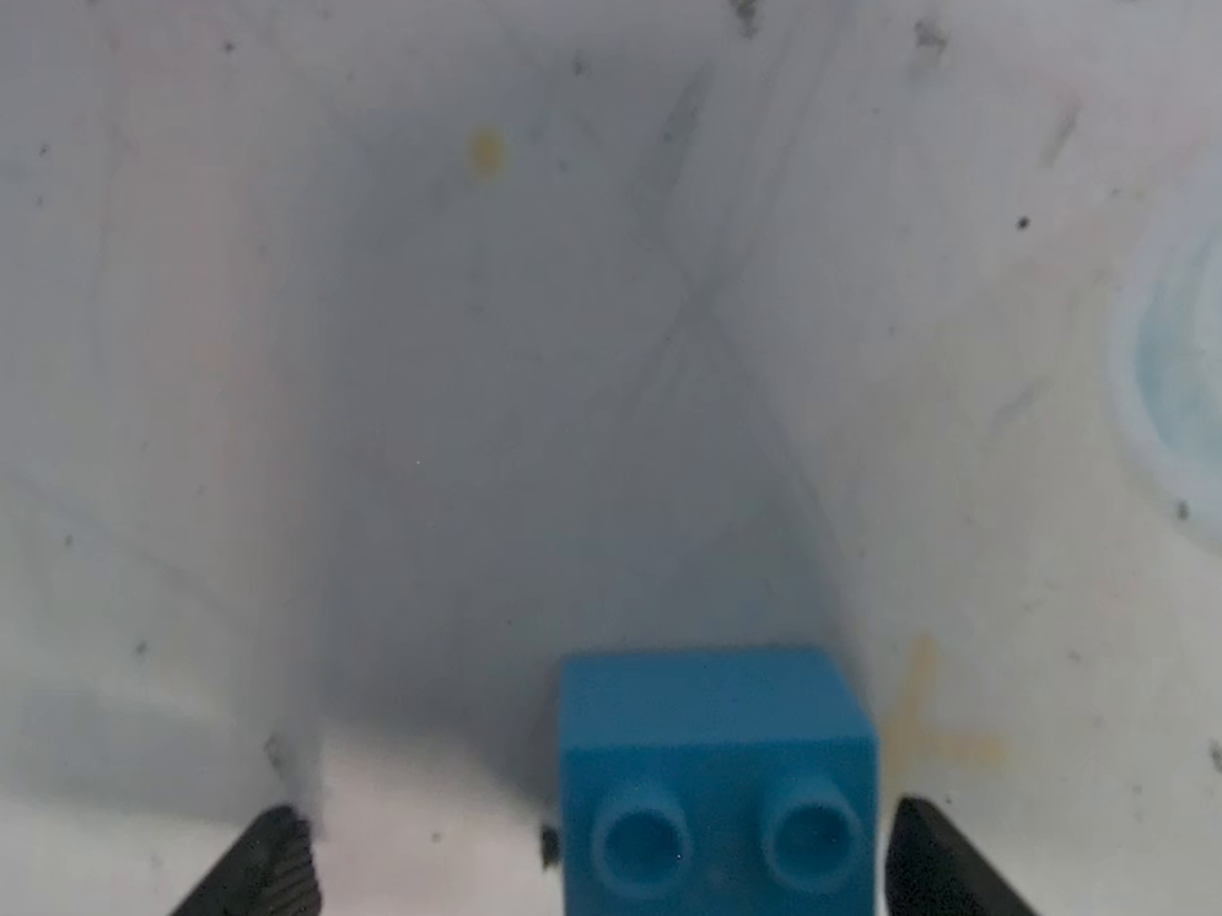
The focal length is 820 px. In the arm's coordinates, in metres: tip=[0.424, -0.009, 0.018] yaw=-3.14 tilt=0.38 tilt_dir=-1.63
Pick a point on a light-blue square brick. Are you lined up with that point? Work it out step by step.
Light-blue square brick: pixel (717, 831)
Where the gripper would land: (597, 813)
Error right in the image ≈ 0.012 m
Error up in the image ≈ 0.006 m (measured in the arm's xy plane; from this camera angle, the point appears below the landing spot)
Image right, in the arm's axes = (cos(yaw), sin(yaw)) = (cos(-3.14), sin(-3.14)) = (-1.000, -0.002)
Image up, in the arm's axes = (-sin(yaw), cos(yaw)) = (0.002, -1.000)
Move = error right * image right + error up * image up = 0.012 * (-1.000, -0.002) + 0.006 * (0.002, -1.000) = (-0.012, -0.006) m
New position = tip + move = (0.424, -0.009) + (-0.012, -0.006) = (0.412, -0.015) m
Distance to move = sqrt((-0.012)^2 + (-0.006)^2) = 0.013 m
Lined up (within 0.02 m)? 0.013 < 0.02, so yes
